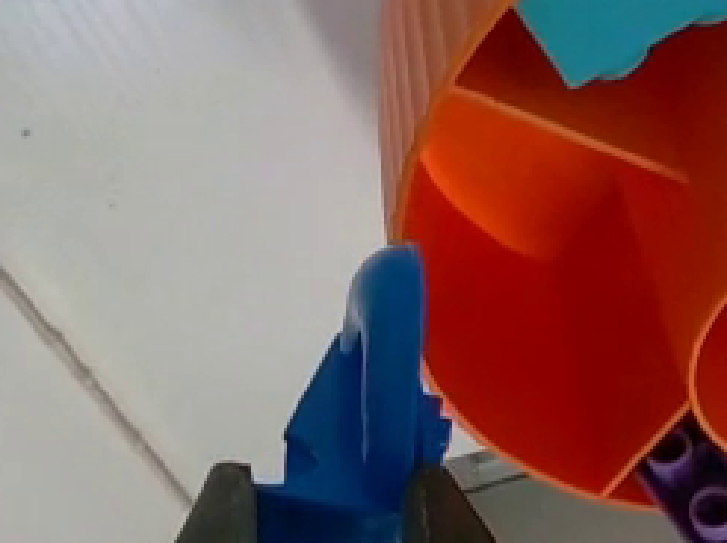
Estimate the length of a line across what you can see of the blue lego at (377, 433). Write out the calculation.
Real size ≈ 2.0 cm
Edges: (297, 408), (444, 454)
Size in the image = sqrt((444 - 297)^2 + (454 - 408)^2) = 154 px
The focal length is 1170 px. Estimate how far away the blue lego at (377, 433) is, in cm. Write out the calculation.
Distance = focal length * real size / size in the image = 1170 * 2.0 / 154 = 15.2 cm
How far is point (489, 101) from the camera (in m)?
0.166
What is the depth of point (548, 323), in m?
0.256
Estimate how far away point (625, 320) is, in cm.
23.8
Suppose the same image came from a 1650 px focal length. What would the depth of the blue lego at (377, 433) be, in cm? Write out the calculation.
Distance = focal length * real size / size in the image = 1650 * 2.0 / 154 = 21.4 cm
